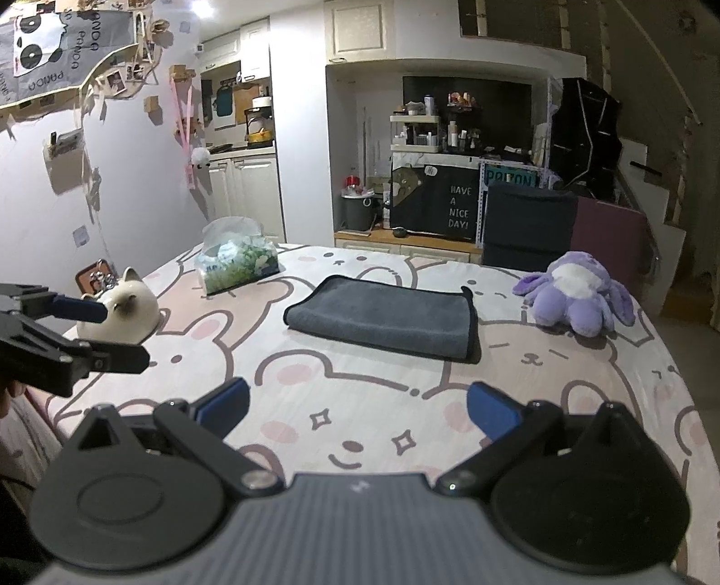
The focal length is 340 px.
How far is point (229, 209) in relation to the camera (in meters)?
2.748

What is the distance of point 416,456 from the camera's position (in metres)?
0.330

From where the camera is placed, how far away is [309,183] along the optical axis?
2369 millimetres

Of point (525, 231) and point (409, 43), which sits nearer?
point (525, 231)

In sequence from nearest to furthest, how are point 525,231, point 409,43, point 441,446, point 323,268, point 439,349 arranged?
point 441,446
point 439,349
point 323,268
point 525,231
point 409,43

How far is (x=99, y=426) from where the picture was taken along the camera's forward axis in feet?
0.218

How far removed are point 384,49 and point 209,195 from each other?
55.82 inches

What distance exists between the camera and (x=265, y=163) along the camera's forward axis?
95.21 inches

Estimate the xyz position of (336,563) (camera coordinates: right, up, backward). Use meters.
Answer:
(-0.003, -0.038, -0.036)

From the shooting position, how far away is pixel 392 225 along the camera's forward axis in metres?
2.422

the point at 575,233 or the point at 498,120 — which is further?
the point at 498,120

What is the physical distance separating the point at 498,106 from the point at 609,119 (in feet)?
2.798

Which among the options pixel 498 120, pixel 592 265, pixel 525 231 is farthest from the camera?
pixel 498 120

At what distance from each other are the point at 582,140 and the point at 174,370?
2.182 metres

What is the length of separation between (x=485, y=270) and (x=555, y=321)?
0.838 ft

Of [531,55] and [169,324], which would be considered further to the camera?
[531,55]

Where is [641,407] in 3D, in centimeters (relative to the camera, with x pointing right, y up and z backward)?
(40.4, -15.9, -33.5)

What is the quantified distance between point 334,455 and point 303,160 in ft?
7.516

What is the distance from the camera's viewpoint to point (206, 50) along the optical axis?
2113 mm

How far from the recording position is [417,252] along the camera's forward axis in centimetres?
231.4

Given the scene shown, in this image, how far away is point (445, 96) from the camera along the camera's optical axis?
6.492ft

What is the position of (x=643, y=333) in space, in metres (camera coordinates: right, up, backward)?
(0.553, -0.073, -0.480)

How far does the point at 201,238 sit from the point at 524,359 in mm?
1327
